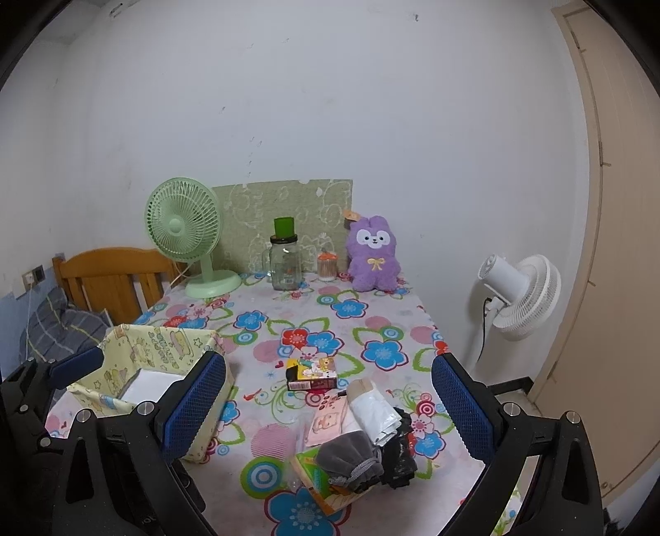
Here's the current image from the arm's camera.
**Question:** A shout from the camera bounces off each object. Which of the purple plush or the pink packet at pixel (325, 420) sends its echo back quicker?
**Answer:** The pink packet

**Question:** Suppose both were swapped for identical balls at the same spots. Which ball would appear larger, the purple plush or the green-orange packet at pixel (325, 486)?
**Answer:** The green-orange packet

